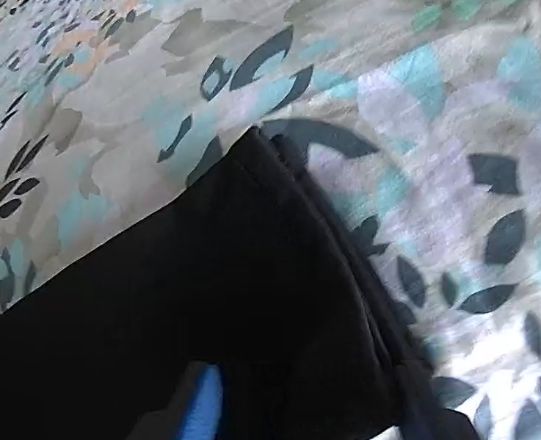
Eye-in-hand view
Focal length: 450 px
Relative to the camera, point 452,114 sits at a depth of 18.4 cm.
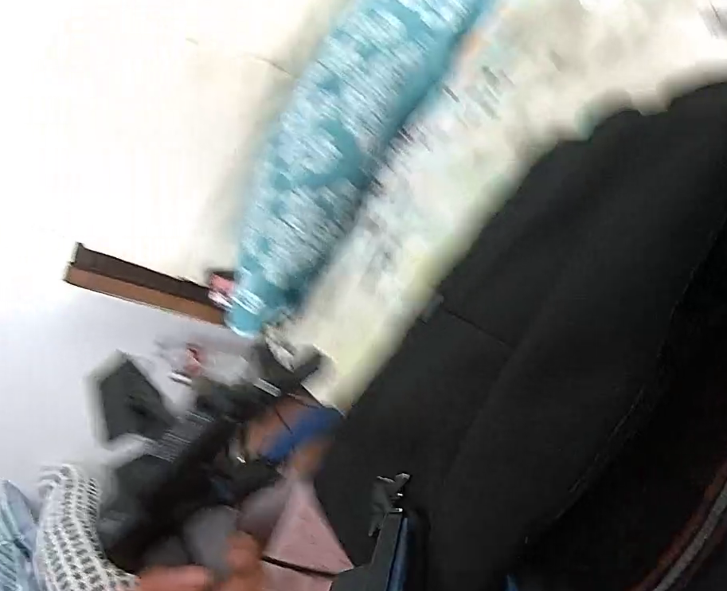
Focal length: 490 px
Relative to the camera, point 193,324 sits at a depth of 113.6 cm.
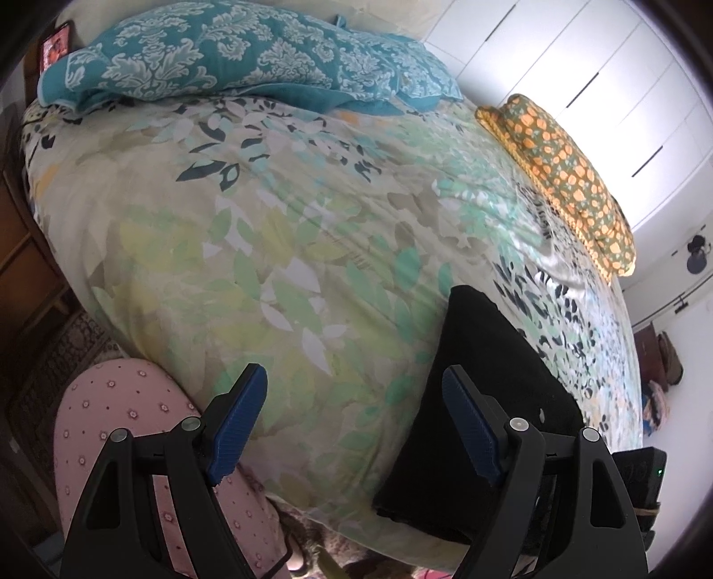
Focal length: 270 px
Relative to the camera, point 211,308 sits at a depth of 16.8 cm.
